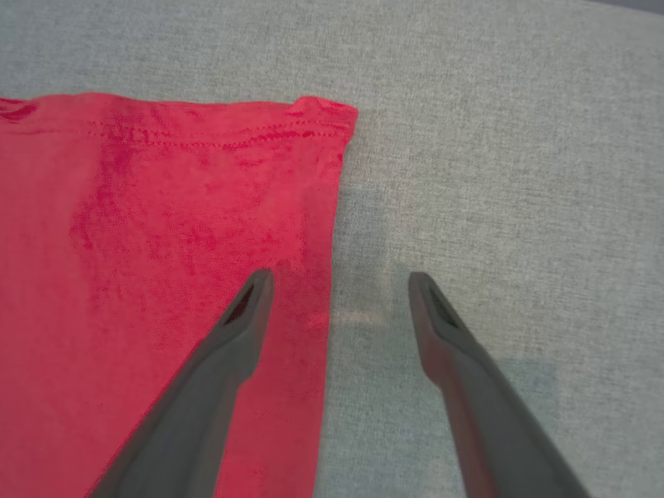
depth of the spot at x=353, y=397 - 0.149 metres
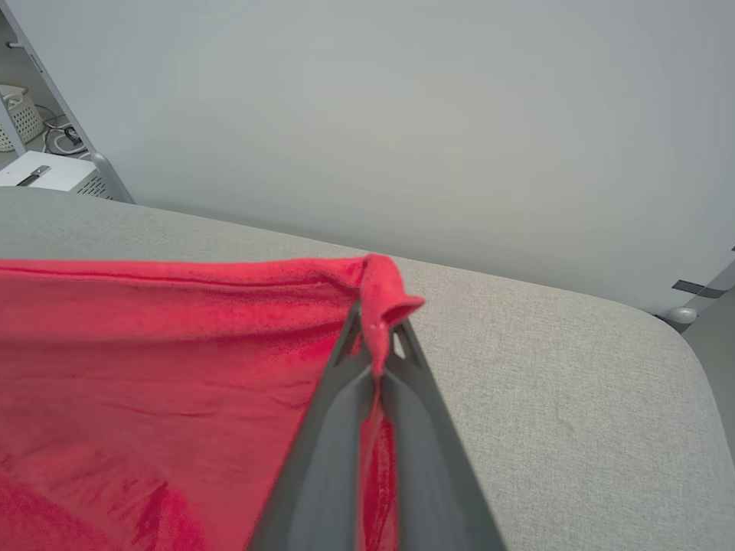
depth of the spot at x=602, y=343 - 0.400 metres
